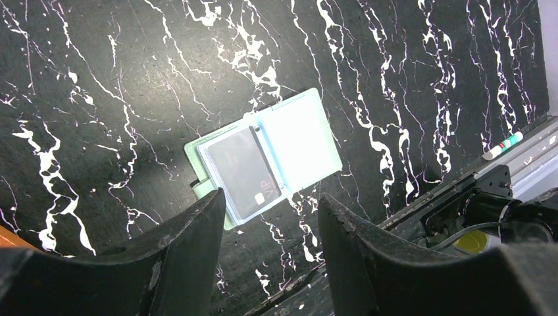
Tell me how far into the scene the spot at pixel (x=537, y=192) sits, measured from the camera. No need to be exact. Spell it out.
fifty-three centimetres
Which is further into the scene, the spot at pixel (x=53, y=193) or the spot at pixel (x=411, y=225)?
the spot at pixel (x=411, y=225)
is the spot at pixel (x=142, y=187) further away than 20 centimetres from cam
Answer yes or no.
yes
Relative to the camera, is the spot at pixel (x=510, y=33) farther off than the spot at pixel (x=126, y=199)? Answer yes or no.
yes
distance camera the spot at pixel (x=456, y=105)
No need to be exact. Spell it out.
forty-two centimetres
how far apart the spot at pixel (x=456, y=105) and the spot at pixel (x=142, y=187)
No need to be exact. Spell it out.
forty-four centimetres
